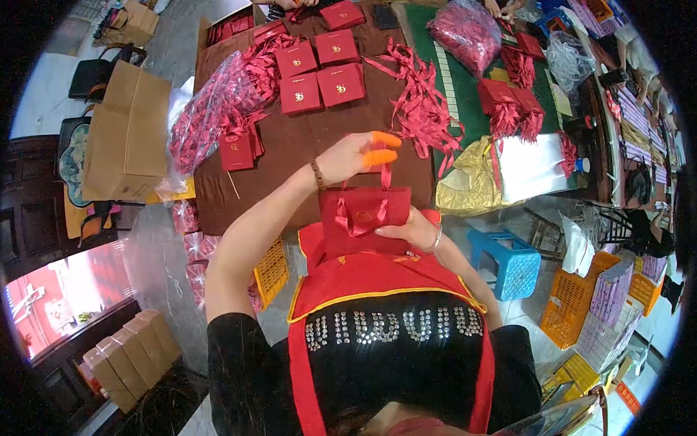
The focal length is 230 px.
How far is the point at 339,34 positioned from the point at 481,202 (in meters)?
0.866

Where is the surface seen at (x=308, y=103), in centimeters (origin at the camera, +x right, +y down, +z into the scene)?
(-14.2, -41.4, 73.5)

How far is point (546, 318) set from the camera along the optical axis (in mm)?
1334

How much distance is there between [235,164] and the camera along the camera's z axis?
786mm

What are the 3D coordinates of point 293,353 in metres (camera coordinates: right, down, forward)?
(-0.053, 0.131, 0.186)

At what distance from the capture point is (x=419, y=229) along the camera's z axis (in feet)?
1.142

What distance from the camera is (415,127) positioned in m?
0.750

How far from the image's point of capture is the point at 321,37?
0.679m

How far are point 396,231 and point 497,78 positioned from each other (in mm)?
909

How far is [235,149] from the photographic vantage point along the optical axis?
2.500 ft

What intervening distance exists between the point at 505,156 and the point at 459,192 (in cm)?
27.0

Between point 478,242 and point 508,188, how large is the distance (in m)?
0.526

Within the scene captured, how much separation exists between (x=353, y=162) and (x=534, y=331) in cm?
241.1

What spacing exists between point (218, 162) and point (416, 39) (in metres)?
0.974

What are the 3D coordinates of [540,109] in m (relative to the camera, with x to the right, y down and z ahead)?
(0.802, -0.458, 0.603)

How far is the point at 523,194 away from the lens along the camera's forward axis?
74.9 cm

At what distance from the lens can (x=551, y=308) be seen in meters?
1.265

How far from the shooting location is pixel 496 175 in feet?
2.455
